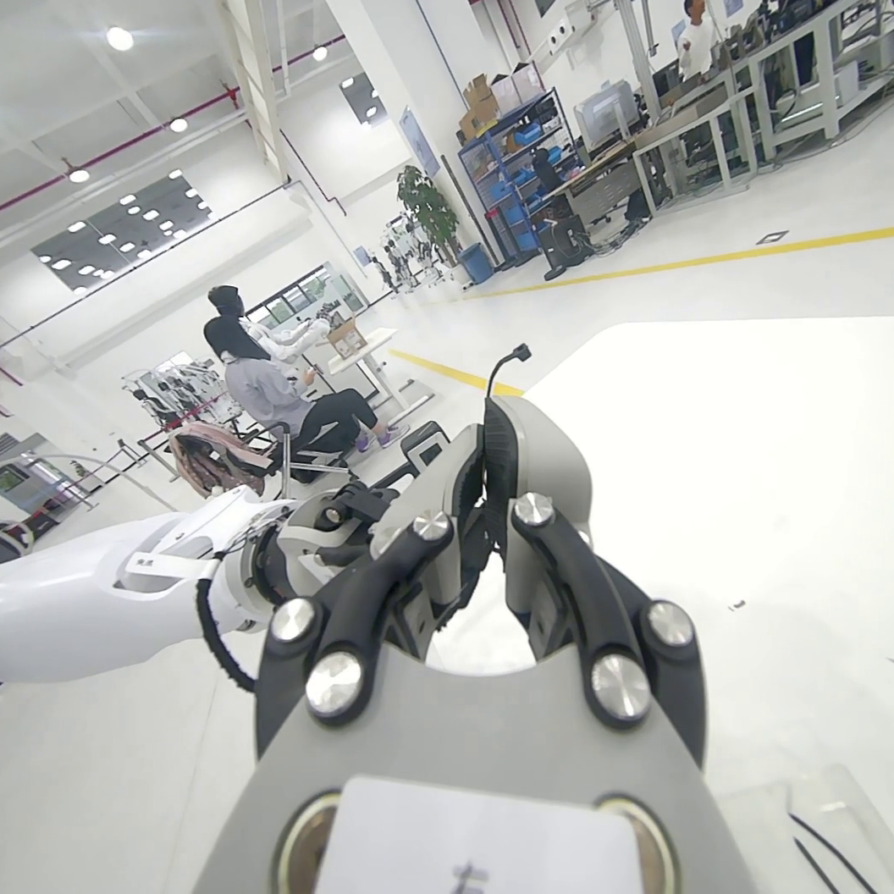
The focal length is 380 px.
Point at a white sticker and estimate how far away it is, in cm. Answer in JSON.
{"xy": [396, 836], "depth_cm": 4.3}
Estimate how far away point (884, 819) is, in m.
0.18
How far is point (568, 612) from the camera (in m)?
0.07
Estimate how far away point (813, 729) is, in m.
0.21
